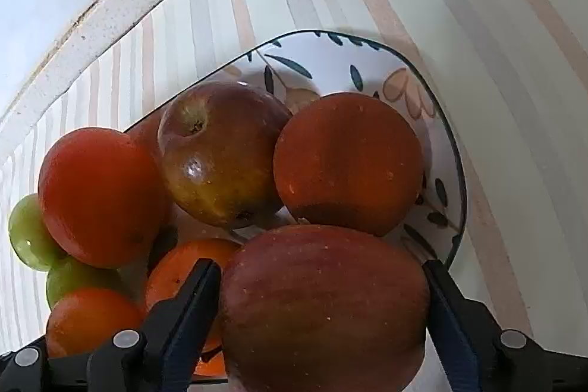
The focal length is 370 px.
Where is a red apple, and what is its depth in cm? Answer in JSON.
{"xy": [219, 133], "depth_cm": 13.6}
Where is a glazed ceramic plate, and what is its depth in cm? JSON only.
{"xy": [302, 66], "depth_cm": 18.1}
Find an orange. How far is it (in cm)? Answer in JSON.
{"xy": [104, 200], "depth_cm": 15.9}
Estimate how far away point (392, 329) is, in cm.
8.6
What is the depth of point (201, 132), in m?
0.137
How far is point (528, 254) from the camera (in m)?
0.134
